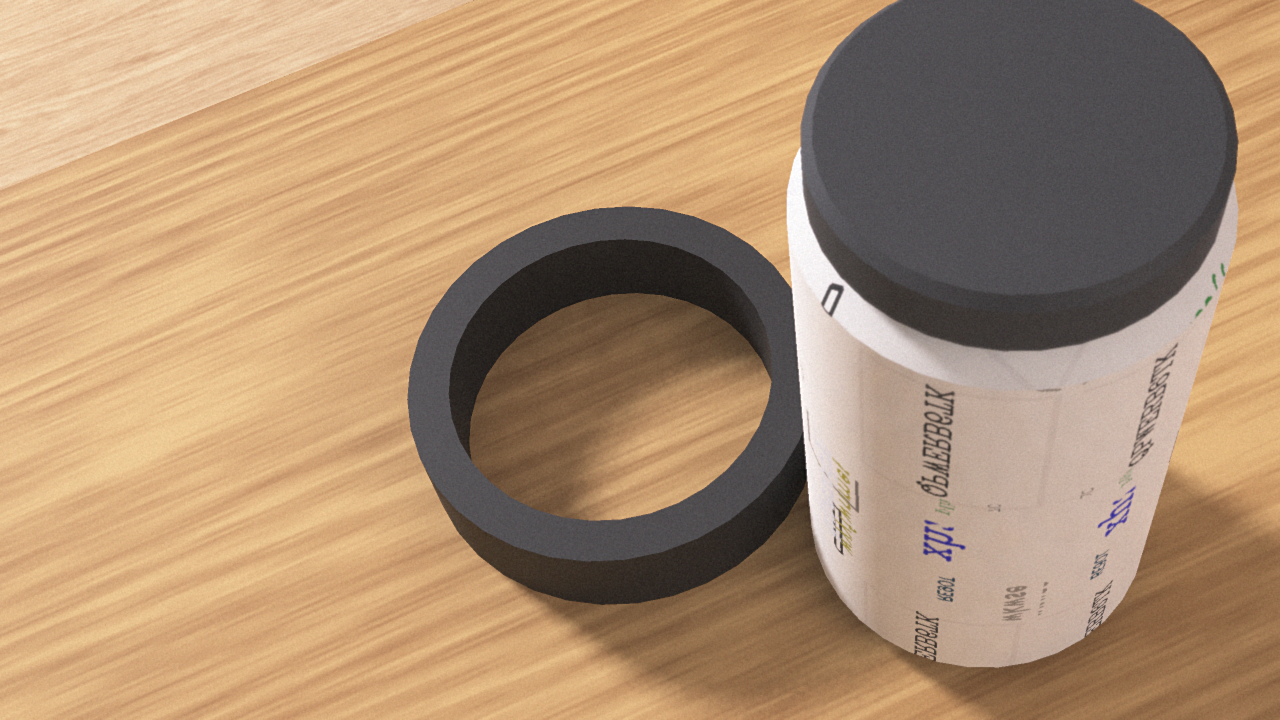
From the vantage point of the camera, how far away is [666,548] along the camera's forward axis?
0.380 meters

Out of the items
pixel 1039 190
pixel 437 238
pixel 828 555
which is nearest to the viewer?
pixel 1039 190

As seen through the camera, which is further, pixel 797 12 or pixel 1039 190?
pixel 797 12

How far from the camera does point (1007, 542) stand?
0.323 m

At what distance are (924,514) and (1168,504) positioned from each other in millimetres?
103

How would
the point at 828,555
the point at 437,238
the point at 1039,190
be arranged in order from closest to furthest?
the point at 1039,190, the point at 828,555, the point at 437,238

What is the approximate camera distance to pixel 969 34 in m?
0.288

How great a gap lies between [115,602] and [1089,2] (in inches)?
10.43

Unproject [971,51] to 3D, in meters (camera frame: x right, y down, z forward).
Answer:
(0.054, -0.051, 0.286)

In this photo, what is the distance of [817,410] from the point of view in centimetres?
32.5

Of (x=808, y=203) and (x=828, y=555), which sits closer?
(x=808, y=203)

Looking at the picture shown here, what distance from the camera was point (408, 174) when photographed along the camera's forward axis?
0.474 m

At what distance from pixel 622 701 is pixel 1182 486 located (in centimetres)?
13.7

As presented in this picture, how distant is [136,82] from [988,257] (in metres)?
1.628

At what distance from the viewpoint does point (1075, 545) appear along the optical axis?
0.329 meters

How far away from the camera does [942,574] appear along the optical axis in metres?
0.339

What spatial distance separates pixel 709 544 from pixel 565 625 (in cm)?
4.1

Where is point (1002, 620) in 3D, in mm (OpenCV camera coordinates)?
(74, 53, 354)

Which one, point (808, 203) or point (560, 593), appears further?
point (560, 593)

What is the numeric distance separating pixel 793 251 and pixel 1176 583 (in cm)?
14.9

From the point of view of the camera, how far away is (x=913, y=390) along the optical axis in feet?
0.933

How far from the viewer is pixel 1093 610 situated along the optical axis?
36.6cm

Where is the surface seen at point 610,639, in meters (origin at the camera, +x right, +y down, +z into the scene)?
(-0.007, 0.064, 0.396)
